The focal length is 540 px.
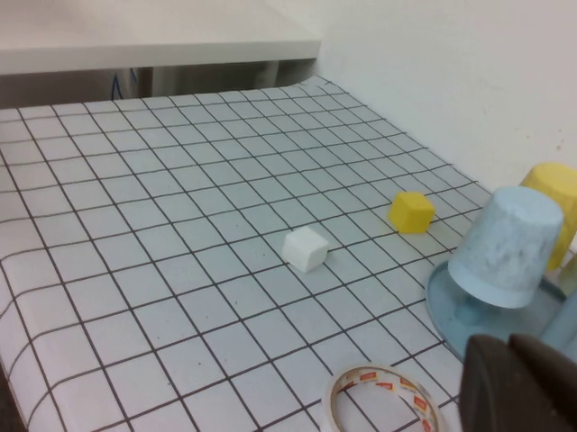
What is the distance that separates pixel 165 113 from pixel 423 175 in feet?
1.197

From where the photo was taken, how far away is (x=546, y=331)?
0.473 meters

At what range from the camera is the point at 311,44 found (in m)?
1.008

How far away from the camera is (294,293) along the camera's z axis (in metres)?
0.516

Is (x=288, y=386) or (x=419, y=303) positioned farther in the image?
(x=419, y=303)

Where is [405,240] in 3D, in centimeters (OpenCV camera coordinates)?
(14.2, 2.0, 62.6)

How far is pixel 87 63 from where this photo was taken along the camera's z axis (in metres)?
0.793

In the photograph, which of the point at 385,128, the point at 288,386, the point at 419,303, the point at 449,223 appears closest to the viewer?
the point at 288,386

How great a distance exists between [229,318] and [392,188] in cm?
33.4

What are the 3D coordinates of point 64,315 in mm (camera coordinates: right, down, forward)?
(-174, 74, 439)

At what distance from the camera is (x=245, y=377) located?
1.405ft

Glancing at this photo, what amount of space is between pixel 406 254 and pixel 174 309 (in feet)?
0.888

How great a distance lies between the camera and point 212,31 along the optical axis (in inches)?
36.76

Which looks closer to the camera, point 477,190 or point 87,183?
point 87,183

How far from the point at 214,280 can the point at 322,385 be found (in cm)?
14.2

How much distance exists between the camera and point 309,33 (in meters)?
1.019

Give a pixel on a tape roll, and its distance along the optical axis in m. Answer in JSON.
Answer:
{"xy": [383, 400], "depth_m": 0.437}

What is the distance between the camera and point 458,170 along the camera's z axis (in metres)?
0.813
